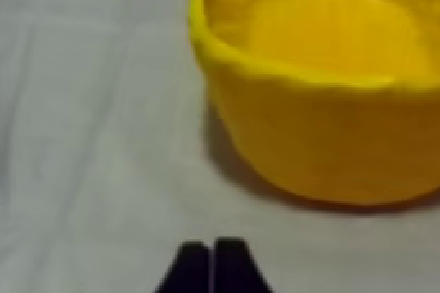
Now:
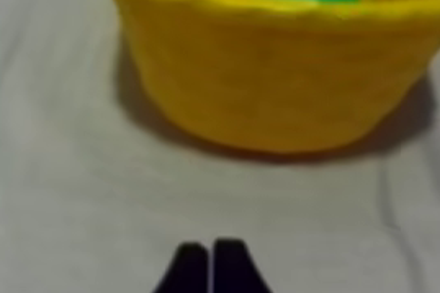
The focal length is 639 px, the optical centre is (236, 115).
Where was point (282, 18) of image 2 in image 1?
[363, 92]
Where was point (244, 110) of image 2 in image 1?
[330, 170]
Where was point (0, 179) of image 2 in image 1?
[100, 237]
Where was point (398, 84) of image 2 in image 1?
out of view
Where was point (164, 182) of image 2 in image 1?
[255, 237]
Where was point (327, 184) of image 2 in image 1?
[409, 233]
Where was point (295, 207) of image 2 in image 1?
[378, 257]
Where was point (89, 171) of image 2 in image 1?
[184, 227]
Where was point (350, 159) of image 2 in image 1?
[430, 208]
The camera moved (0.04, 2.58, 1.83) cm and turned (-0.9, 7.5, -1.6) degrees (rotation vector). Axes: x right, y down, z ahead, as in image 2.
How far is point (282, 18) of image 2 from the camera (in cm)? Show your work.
In image 1: (363, 92)
Lens distortion: small
Without the rotation = (363, 92) rotated by (0.9, -7.5, 1.6) degrees = (279, 85)
Disparity in y = 85 − 18 = 67 px
Pixels from centre = 85 − 115 = -30 px
Depth = (focal length × move down − pixels from centre × move ahead) / disparity = (639 × 2.58 − (-30) × 1.83) / 67 = (1648.62 − (-54.9)) / 67 = 1703.52 / 67 = 25.4 cm
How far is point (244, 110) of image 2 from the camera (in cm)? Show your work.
In image 1: (330, 170)
Lens distortion: small
Without the rotation = (330, 170) rotated by (0.9, -7.5, 1.6) degrees = (244, 161)
Disparity in y = 161 − 110 = 51 px
Pixels from centre = 161 − 115 = 46 px
Depth = (focal length × move down − pixels from centre × move ahead) / disparity = (639 × 2.58 − 46 × 1.83) / 51 = (1648.62 − 84.18) / 51 = 1564.44 / 51 = 30.7 cm
